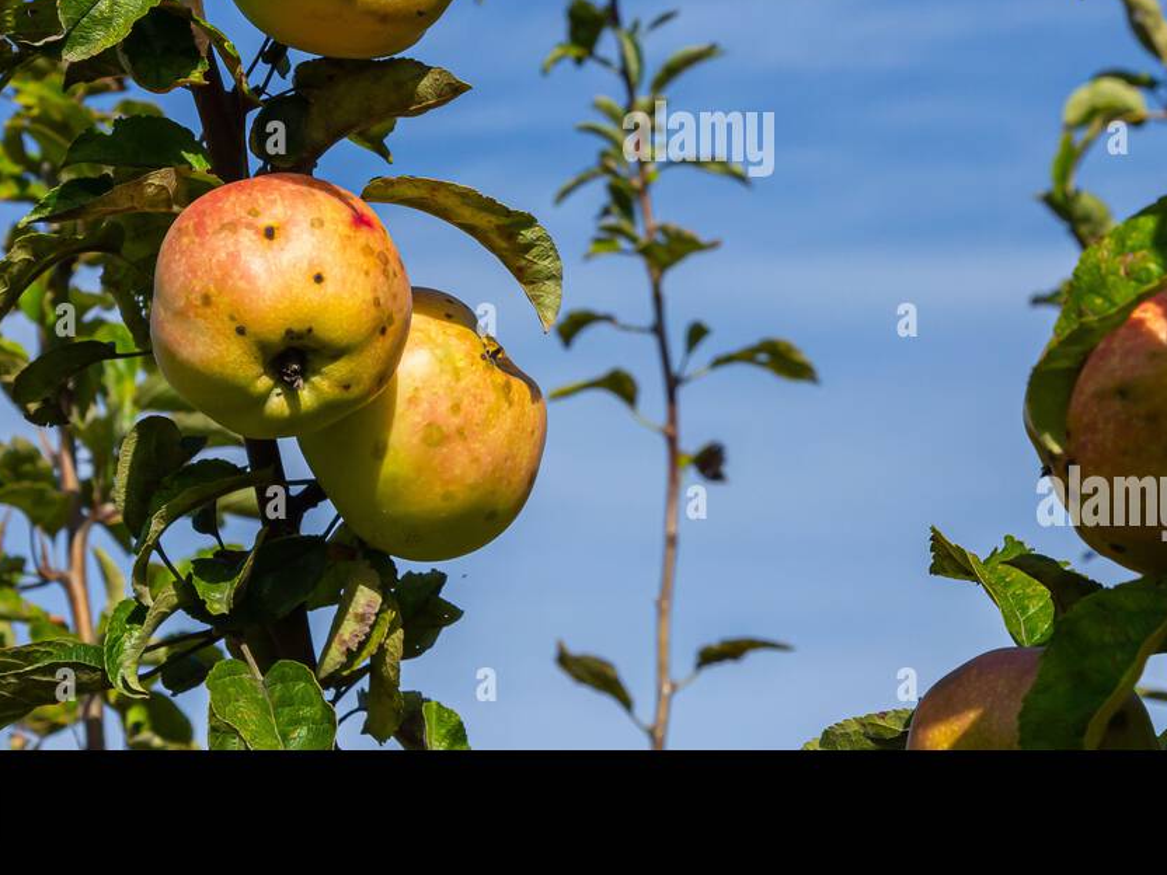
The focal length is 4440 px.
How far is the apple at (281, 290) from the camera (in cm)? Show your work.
Opposite edges: (276, 173), (276, 440)
Physical span ~ 7.4 cm
Span in the image = 440 - 173 = 267 px
Distance = focal length * physical span / span in the image = 4440 * 7.4 / 267 = 123.1 cm
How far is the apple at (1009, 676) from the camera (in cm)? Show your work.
Opposite edges: (910, 722), (1152, 722)
Physical span ~ 6.6 cm
Span in the image = 1152 - 910 = 242 px
Distance = focal length * physical span / span in the image = 4440 * 6.6 / 242 = 121.1 cm
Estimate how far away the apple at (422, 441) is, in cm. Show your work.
Opposite edges: (504, 350), (358, 539)
Physical span ~ 6.9 cm
Span in the image = sqrt((504 - 358)**2 + (539 - 350)**2) = 239 px
Distance = focal length * physical span / span in the image = 4440 * 6.9 / 239 = 128.2 cm
